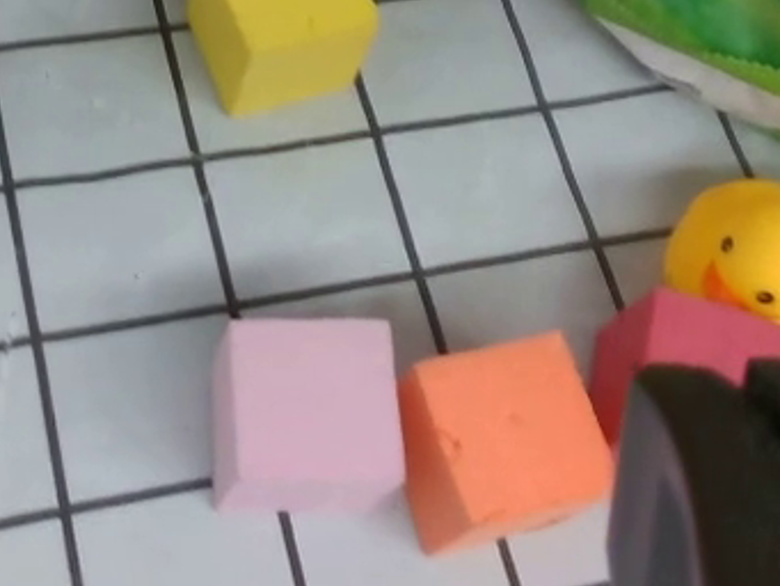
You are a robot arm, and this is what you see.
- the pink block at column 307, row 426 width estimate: 4.1 centimeters.
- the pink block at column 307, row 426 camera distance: 29.8 centimeters.
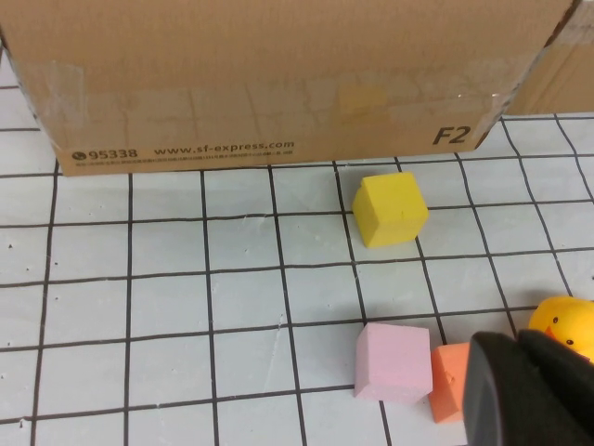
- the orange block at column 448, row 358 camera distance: 32.4 centimeters.
